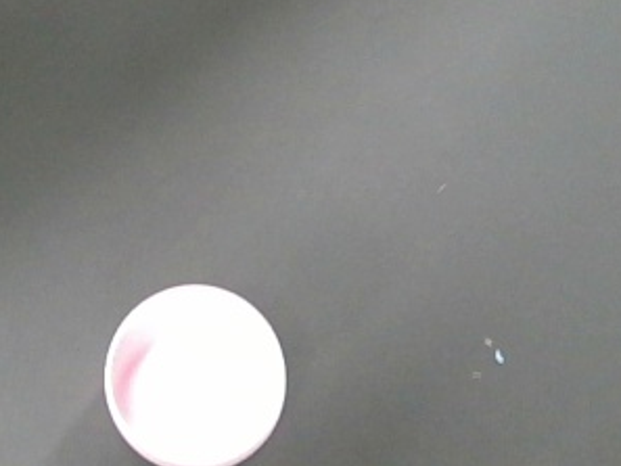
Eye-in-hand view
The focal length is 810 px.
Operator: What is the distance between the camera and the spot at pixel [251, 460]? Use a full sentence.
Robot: The spot at pixel [251, 460] appears at a camera distance of 16.0 inches.
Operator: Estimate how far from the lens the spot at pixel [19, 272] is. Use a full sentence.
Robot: The spot at pixel [19, 272] is at a depth of 15.6 inches.
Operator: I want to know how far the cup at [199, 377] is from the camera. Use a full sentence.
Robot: Measured from the camera, the cup at [199, 377] is 15.5 inches away.
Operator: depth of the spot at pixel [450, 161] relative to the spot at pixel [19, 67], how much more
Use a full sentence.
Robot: The difference in camera distance, the spot at pixel [450, 161] minus the spot at pixel [19, 67], is 2.8 inches.
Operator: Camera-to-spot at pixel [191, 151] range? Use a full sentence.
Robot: Along the camera's viewing axis, the spot at pixel [191, 151] is 17.5 inches out.
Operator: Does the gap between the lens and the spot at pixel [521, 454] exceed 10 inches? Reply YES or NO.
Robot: YES.
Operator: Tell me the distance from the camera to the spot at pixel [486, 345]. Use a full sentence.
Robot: The camera is separated from the spot at pixel [486, 345] by 18.5 inches.
